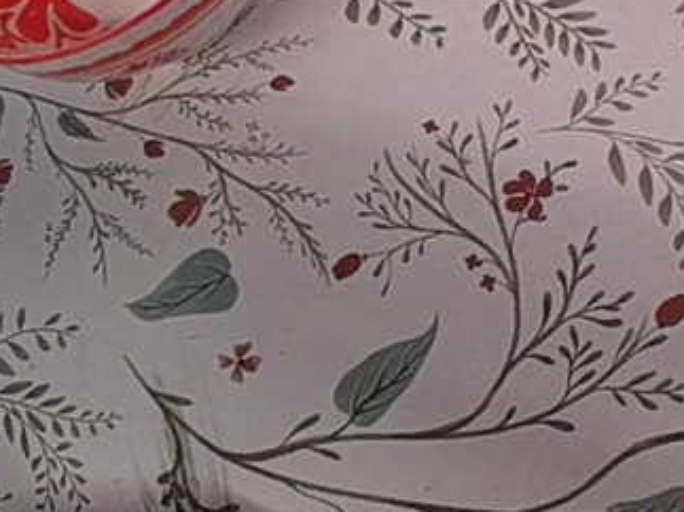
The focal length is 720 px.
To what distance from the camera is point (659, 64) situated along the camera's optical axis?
0.185 meters

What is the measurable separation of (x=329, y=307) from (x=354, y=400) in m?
0.025

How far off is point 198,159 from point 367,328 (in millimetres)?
74

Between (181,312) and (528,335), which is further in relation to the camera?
(181,312)

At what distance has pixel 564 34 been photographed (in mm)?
194

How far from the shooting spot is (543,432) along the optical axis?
0.543ft

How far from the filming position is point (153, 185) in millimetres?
213

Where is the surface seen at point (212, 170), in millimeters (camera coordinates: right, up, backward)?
(-38, 25, -209)

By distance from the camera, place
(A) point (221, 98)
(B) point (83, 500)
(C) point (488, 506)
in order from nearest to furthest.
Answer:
(C) point (488, 506), (B) point (83, 500), (A) point (221, 98)

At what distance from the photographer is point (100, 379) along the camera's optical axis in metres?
0.197

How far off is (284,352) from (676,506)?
0.350 ft

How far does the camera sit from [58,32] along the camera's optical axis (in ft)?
0.695

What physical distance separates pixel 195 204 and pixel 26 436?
87 mm

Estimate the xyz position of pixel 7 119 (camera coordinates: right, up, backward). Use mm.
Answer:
(-119, 50, -237)

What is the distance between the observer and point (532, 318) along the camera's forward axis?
6.87 inches

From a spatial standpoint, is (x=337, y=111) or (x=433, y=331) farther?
(x=337, y=111)

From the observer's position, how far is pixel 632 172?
0.179 metres

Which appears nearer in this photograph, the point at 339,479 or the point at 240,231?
the point at 339,479

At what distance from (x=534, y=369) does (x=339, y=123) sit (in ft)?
0.283

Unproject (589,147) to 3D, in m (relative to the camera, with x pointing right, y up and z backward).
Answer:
(0.066, 0.028, -0.183)

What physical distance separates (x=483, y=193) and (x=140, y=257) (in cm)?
9.9

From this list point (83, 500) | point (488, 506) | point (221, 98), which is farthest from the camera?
point (221, 98)

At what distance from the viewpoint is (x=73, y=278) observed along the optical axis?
21.0cm
